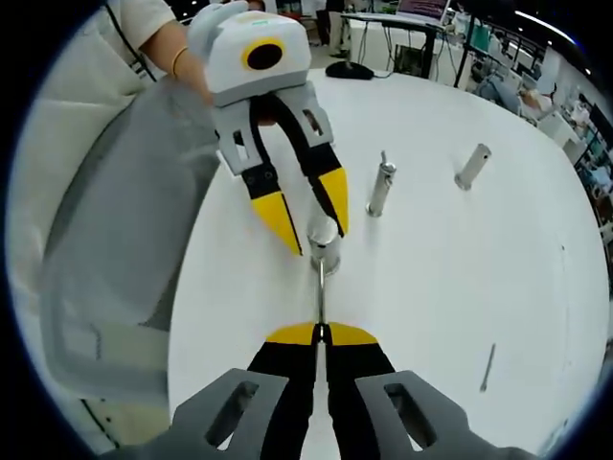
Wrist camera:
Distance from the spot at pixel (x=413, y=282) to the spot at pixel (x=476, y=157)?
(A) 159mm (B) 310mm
A
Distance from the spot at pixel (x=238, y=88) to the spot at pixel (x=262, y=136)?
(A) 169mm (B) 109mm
A
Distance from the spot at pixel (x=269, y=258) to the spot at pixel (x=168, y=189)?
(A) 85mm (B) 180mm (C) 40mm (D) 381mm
B
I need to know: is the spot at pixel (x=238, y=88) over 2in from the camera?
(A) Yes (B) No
A
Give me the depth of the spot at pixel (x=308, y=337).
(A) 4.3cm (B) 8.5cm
B
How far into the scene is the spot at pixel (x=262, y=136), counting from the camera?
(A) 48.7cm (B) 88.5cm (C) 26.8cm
C
